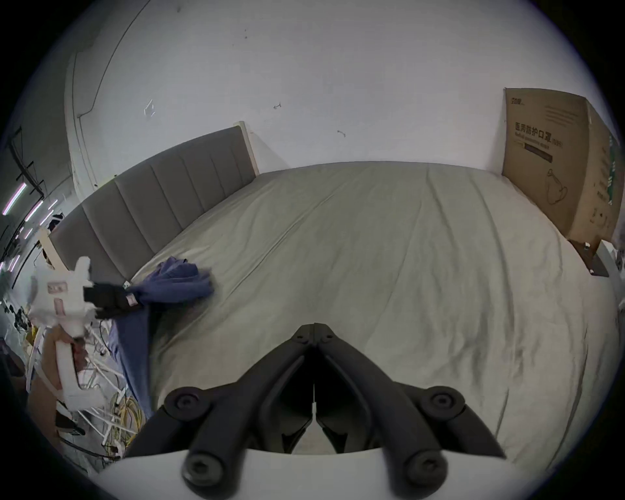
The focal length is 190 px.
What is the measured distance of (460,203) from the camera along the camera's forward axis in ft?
1.367

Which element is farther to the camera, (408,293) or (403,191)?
(403,191)

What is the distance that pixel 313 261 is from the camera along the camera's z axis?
359mm

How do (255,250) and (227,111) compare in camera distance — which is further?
(227,111)

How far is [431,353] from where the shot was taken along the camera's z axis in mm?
179

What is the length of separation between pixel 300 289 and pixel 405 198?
0.411 metres

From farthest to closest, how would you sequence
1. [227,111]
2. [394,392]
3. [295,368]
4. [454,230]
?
[227,111] > [454,230] > [295,368] > [394,392]

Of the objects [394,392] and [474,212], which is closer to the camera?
[394,392]

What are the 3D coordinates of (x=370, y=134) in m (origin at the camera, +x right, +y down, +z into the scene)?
(0.298, -0.591, 0.794)

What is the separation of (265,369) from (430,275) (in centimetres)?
29.9

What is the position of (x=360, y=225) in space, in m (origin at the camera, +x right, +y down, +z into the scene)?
(0.113, -0.059, 0.422)

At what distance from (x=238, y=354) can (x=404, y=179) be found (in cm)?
72.4

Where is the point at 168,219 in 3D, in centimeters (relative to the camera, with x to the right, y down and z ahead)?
(-59.7, -12.9, 61.1)

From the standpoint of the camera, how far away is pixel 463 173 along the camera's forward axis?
606mm

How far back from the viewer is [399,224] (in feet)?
1.298

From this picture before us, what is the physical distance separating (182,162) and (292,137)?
616mm

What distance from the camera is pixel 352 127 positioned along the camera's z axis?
80.1cm

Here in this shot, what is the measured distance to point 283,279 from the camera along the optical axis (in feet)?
1.101

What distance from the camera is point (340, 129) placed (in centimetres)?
82.9

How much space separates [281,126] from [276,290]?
3.258ft

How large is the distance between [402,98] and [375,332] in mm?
979

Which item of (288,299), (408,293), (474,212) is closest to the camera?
(408,293)

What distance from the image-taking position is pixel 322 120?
0.824 m
